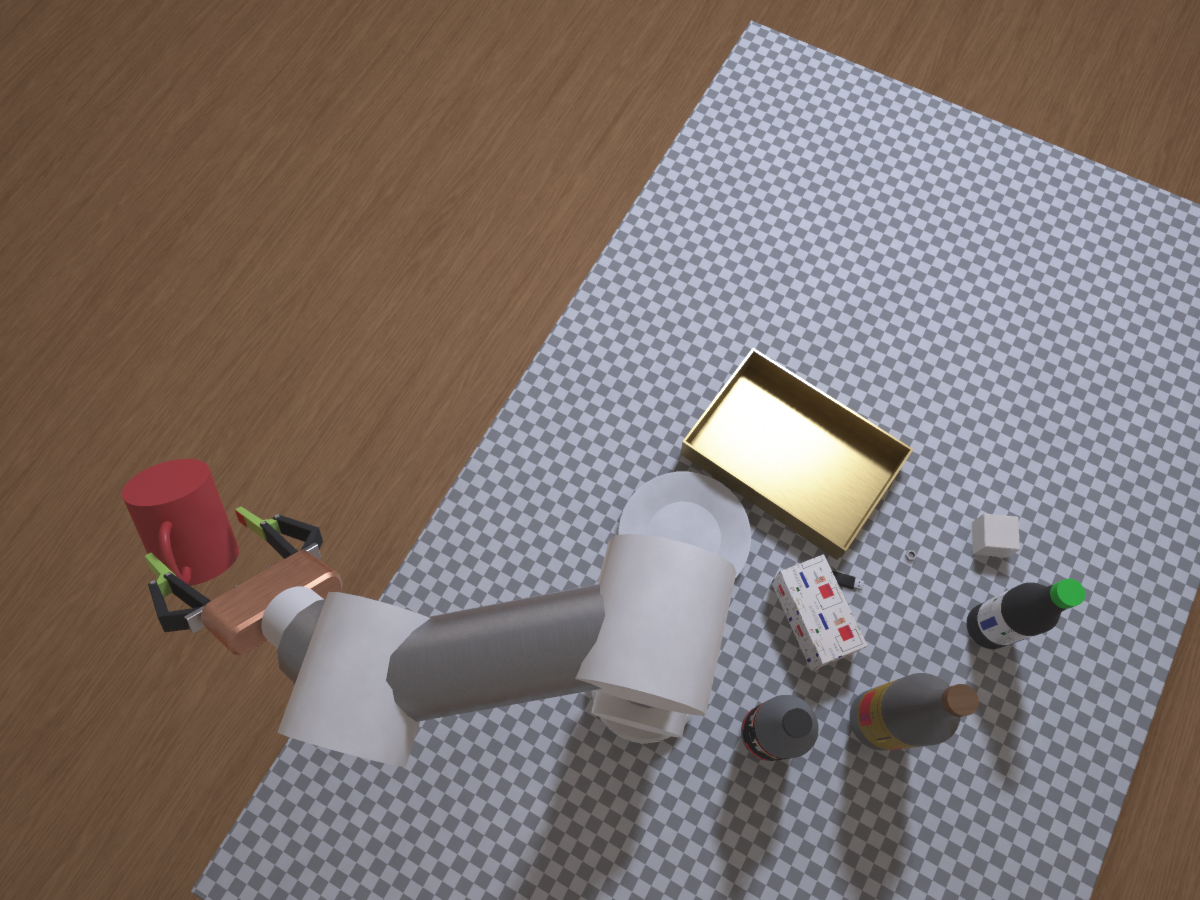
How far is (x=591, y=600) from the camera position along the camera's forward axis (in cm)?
69.3

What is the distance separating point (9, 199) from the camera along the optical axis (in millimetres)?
2428

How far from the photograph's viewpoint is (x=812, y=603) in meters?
1.15

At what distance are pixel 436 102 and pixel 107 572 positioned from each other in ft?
4.82

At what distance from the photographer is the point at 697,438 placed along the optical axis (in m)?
1.30

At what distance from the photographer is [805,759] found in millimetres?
1153

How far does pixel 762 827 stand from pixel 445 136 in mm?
1978

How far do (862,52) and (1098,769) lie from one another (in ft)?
6.75

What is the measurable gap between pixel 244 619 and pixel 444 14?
2.30m

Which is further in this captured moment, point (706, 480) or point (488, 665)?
point (706, 480)

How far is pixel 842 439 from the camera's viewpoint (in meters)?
1.29

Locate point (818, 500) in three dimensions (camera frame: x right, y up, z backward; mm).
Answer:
(302, -70, -1264)

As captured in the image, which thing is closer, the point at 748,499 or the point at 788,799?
the point at 788,799

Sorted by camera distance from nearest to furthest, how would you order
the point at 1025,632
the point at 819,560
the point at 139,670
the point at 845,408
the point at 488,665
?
the point at 488,665
the point at 1025,632
the point at 819,560
the point at 845,408
the point at 139,670

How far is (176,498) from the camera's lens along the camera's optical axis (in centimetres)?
89.4

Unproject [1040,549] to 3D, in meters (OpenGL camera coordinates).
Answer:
(0.596, -0.135, -1.238)

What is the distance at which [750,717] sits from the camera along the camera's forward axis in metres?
1.10
